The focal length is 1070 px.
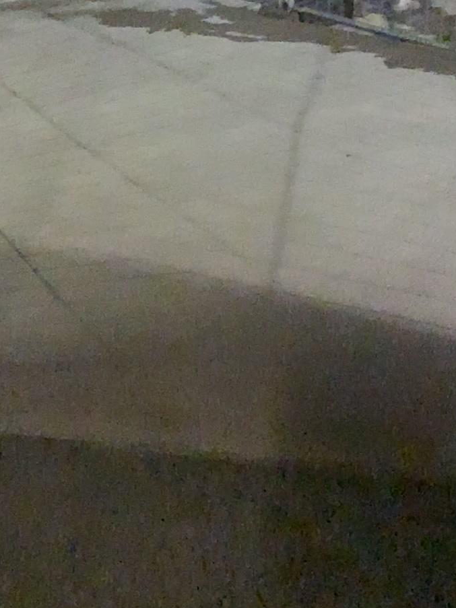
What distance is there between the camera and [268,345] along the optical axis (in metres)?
2.81

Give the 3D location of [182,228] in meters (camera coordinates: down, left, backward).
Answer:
(-0.25, 0.15, -3.51)

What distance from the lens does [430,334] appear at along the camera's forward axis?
9.34ft

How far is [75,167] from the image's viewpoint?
13.3ft

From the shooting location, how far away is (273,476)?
2.30 meters

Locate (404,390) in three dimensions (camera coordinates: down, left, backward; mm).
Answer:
(202, -417, -2603)

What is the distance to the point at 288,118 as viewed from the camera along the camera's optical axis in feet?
15.1

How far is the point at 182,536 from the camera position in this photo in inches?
83.9

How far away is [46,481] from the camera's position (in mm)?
2283

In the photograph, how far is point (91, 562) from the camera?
6.79 ft

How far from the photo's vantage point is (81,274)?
3218 mm
